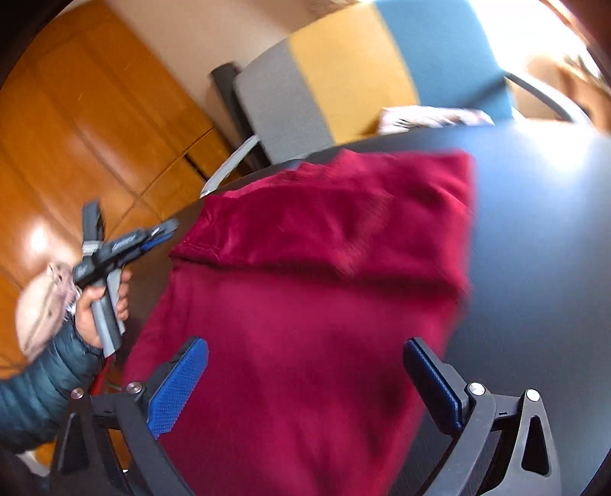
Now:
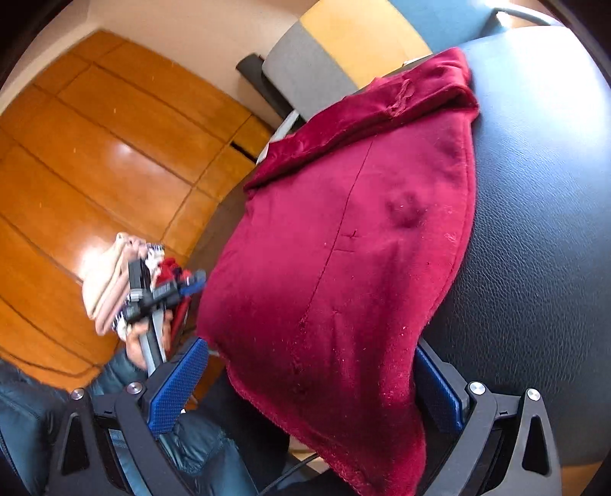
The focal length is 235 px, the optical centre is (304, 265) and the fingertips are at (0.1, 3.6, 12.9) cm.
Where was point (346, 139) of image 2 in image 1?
[281, 269]
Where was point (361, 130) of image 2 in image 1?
[300, 269]
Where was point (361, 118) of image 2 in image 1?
[301, 252]
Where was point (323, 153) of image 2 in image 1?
[254, 268]
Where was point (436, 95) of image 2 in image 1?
[412, 271]
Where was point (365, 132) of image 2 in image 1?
[306, 273]
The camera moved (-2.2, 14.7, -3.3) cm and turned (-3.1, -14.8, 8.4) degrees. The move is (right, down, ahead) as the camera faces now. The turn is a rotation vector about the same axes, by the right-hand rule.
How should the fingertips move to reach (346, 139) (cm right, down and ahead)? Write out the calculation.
Same point in image 1: (281, 269)
Lens distortion: too large to triangulate
Estimated depth ≈ 25.7 cm
Right of the camera ≈ 5.1 cm
Down from the camera ≈ -15.6 cm
From the fingertips = (right, down, depth) - fingertips = (5.1, -15.6, 25.7) - (0.1, 3.6, 12.9) = (5.0, -19.2, 12.8) cm
Between the fingers? no
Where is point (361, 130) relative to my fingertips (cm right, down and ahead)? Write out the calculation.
Same point in image 1: (300, 269)
Lens distortion: too large to triangulate
Estimated depth ≈ 23.8 cm
Right of the camera ≈ 6.6 cm
Down from the camera ≈ -15.9 cm
From the fingertips = (right, down, depth) - fingertips = (6.6, -15.9, 23.8) - (0.1, 3.6, 12.9) = (6.5, -19.5, 10.9) cm
Between the fingers? no
